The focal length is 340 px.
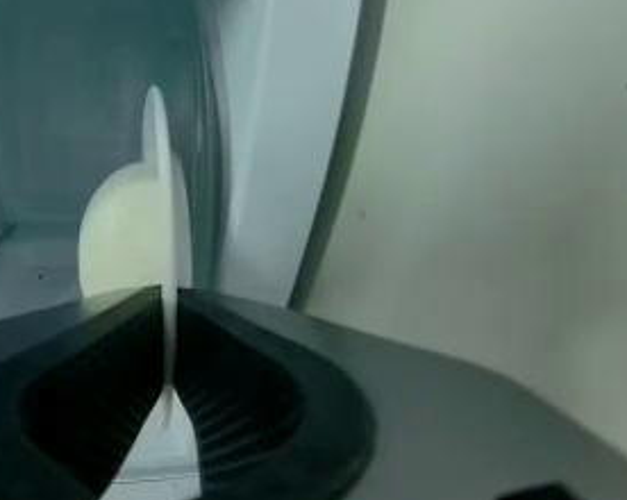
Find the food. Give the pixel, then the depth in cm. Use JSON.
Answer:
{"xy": [116, 237], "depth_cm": 11.9}

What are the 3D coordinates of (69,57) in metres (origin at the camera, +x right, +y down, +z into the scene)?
(-0.221, -0.170, 0.227)

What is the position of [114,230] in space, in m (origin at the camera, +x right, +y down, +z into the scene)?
(-0.074, -0.004, 0.118)

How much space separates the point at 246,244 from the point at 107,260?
56 millimetres

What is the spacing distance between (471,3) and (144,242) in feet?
0.430

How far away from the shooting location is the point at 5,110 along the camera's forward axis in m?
0.223

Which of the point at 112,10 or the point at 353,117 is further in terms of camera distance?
the point at 112,10

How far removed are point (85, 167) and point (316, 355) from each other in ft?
1.123

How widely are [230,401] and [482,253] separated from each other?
77 millimetres

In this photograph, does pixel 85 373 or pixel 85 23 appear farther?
pixel 85 23

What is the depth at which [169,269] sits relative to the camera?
4.24 inches

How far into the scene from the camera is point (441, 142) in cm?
10.3

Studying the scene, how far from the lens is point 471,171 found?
0.098 meters

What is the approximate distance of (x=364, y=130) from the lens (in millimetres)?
126

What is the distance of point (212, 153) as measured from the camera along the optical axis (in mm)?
123

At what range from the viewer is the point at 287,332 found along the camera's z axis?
0.308 feet

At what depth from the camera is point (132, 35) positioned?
24.2 cm

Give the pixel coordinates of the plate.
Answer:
(162, 176)

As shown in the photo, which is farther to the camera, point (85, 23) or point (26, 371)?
point (85, 23)
